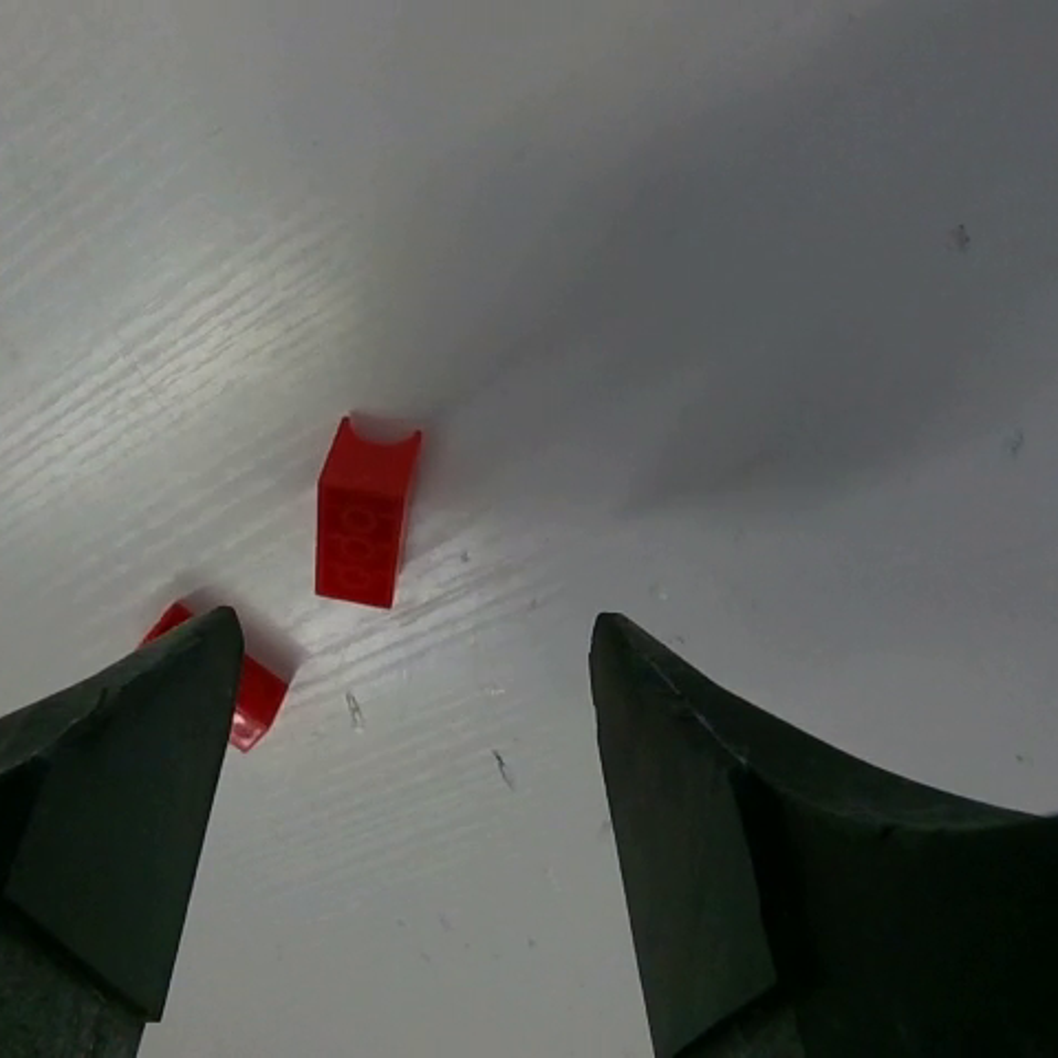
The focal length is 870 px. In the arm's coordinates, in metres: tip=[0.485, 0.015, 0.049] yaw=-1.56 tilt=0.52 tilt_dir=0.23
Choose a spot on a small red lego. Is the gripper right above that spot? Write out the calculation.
Small red lego: pixel (364, 483)
Spot straight below the gripper: (436, 565)
Offset right in the image: about -0.011 m
Offset up in the image: about 0.021 m
Image right, in the arm's axes = (cos(yaw), sin(yaw)) = (cos(-1.56), sin(-1.56)) = (0.011, -1.000)
Image up, in the arm's axes = (-sin(yaw), cos(yaw)) = (1.000, 0.011)
Move = offset right * image right + offset up * image up = -0.011 * (0.011, -1.000) + 0.021 * (1.000, 0.011) = (0.021, 0.011) m
Goal = tip + move = (0.485, 0.015) + (0.021, 0.011) = (0.506, 0.026) m
Distance to move = sqrt(0.021^2 + 0.011^2) = 0.024 m
Lined up (within 0.02 m)? 0.024 >= 0.02, so no
